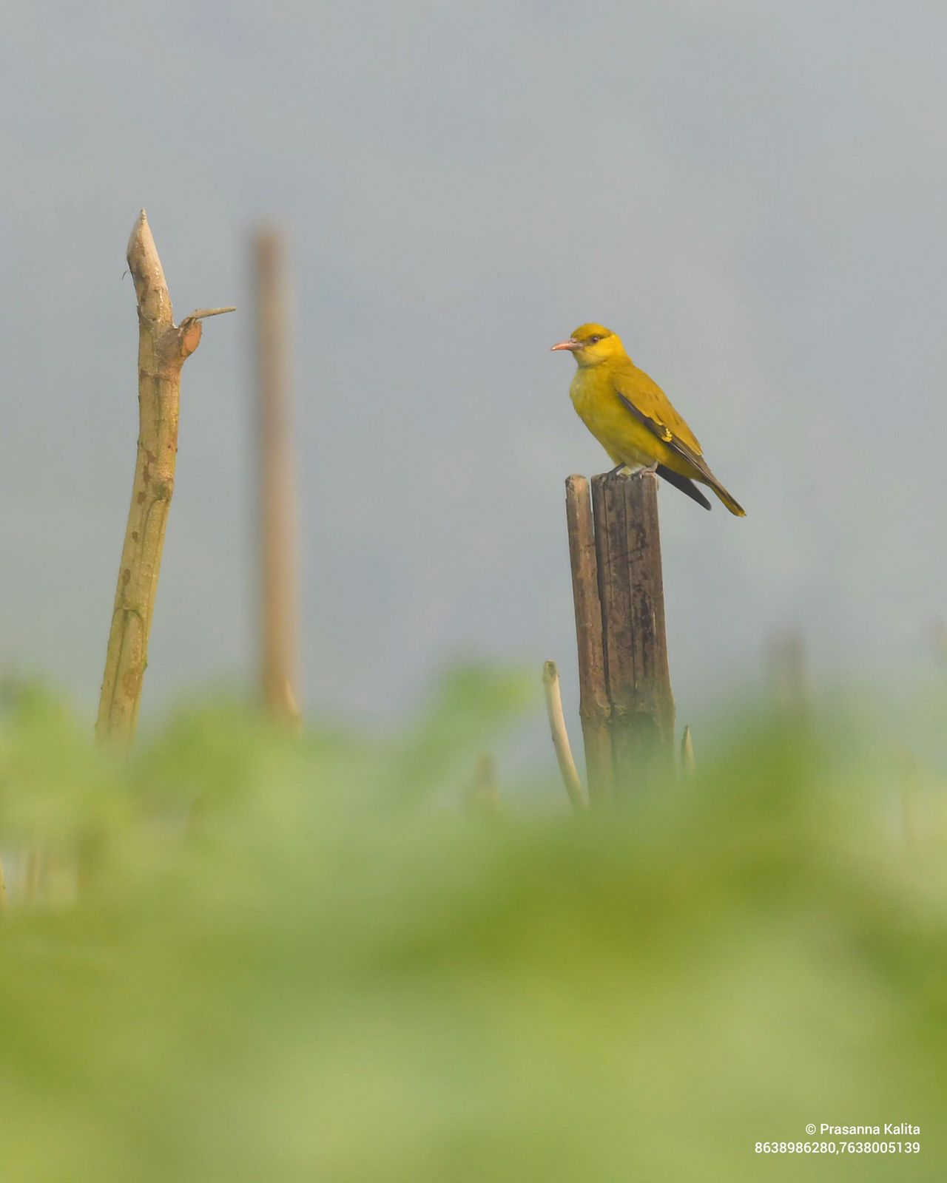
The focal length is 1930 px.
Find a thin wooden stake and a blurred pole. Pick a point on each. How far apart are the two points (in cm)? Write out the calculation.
Thin wooden stake: pixel (146, 483), depth ~ 199.2 cm
Blurred pole: pixel (275, 479), depth ~ 207.2 cm
Gap in the image plane ~ 12.5 cm
Depth gap = 207.2 - 199.2 = 8.0 cm
Total distance = sqrt(gap in the image plane**2 + depth gap**2) = sqrt(12.5**2 + 8.0**2) = 14.8 cm
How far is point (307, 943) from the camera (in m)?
1.292
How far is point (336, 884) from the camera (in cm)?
129.6
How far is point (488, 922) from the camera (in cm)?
129.0
